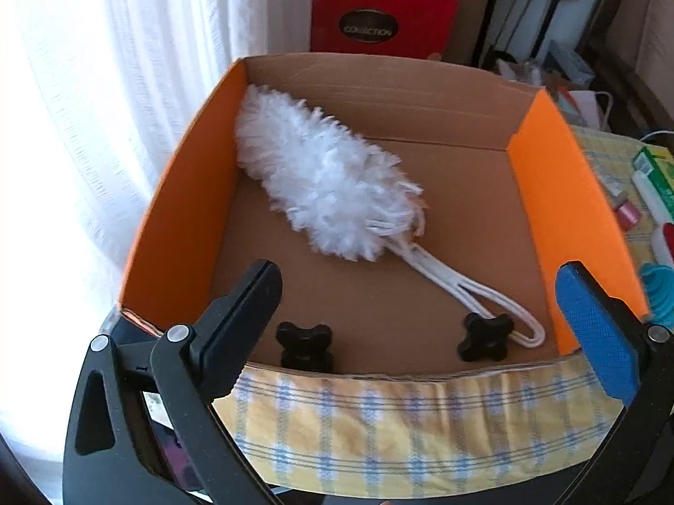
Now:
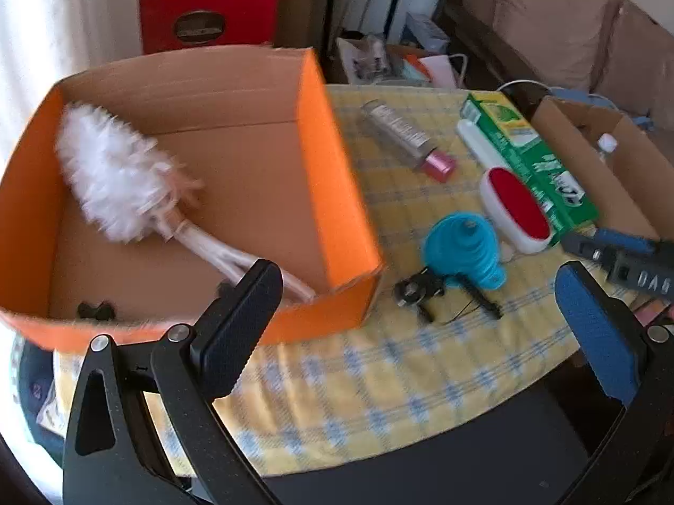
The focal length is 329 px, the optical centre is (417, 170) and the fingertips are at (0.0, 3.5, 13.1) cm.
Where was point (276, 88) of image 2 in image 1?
[499, 117]
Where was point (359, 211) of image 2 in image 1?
[625, 251]
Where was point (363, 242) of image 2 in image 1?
[633, 282]
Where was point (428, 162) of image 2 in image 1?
[620, 211]
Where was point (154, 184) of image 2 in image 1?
[405, 206]
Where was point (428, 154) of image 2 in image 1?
[621, 204]
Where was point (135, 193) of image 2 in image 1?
[377, 210]
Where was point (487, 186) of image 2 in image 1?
[660, 239]
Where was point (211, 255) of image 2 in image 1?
[446, 282]
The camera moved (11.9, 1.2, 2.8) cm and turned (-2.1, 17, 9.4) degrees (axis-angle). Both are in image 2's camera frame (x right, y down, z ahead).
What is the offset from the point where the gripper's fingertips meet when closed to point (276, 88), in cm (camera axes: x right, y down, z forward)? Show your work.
Match in image 1: (499, 117)
Lens distortion: too large to triangulate
Estimated depth ≈ 31.3 cm
Right of the camera ≈ -14.7 cm
Down from the camera ≈ -8.6 cm
Offset = (right, down, depth) − fingertips = (-14.7, -8.6, 31.3) − (0.0, 3.5, 13.1) = (-14.7, -12.1, 18.2) cm
Between the fingers? no
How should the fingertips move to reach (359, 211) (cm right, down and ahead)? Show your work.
Match in image 1: (625, 251)
Lens distortion: too large to triangulate
Estimated depth ≈ 17.8 cm
Right of the camera = (x − centre x) × depth ÷ focal length = (359 − 417) × 17.8 ÷ 329 = -3.1 cm
Down from the camera = (y − centre y) × depth ÷ focal length = (211 − 170) × 17.8 ÷ 329 = 2.2 cm
Offset = (right, down, depth) − fingertips = (-3.1, 2.2, 17.8) − (0.0, 3.5, 13.1) = (-3.1, -1.3, 4.7) cm
Between the fingers? no
